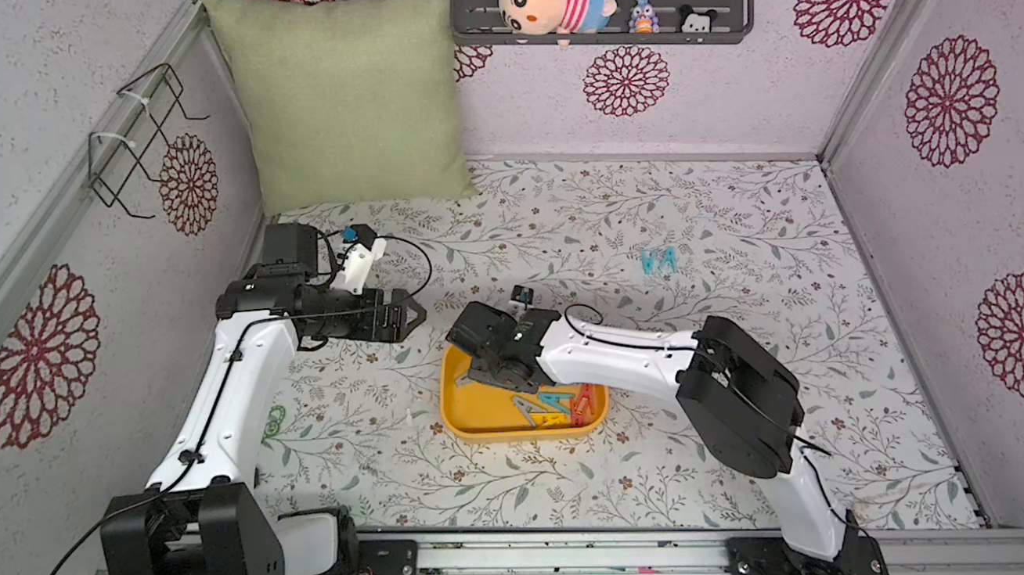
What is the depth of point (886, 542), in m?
0.782
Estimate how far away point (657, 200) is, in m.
1.179
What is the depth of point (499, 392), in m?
0.914
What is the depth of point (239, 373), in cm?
49.5
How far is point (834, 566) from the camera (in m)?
0.632
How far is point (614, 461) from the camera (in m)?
0.850
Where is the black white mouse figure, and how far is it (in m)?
(692, 21), 0.937 m
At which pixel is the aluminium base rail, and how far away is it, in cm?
(772, 564), 75.7 cm
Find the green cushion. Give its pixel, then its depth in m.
(353, 100), 0.985 m
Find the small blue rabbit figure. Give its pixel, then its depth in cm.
(644, 18), 92.0 cm
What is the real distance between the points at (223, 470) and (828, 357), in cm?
89.1
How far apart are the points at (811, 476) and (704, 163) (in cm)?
76.6
